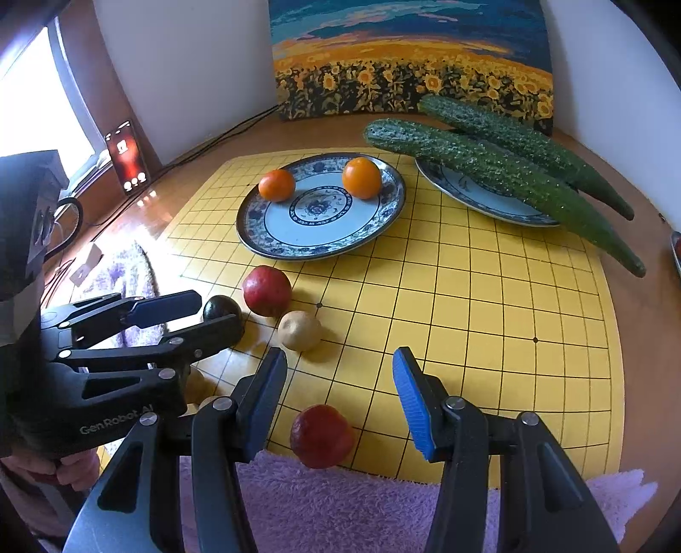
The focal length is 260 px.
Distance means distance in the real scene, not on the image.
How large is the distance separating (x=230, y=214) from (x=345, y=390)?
0.689 ft

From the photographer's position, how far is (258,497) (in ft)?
0.298

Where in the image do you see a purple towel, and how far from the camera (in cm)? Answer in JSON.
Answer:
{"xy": [341, 502], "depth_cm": 8.8}

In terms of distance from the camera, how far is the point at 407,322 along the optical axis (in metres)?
0.152

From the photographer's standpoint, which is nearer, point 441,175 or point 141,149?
point 441,175

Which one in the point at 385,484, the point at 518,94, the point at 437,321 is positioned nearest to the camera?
the point at 385,484

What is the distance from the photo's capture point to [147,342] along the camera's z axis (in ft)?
0.528

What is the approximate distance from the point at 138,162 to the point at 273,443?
1.850 ft

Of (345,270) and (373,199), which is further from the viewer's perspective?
(373,199)

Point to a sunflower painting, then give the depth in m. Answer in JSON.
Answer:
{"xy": [409, 64], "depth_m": 0.293}

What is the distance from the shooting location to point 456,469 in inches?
1.89

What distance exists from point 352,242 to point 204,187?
249 mm

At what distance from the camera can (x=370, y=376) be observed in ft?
0.449

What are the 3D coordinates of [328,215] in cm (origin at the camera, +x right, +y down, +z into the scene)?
(-1.0, -5.8, 21.1)

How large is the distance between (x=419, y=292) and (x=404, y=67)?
1.242 ft

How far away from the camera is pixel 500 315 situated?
0.142 m

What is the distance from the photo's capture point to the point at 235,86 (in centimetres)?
39.5

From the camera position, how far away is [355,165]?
193 mm

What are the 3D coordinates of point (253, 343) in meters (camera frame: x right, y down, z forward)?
(-0.056, 0.037, 0.160)

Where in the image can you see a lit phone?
(128,158)
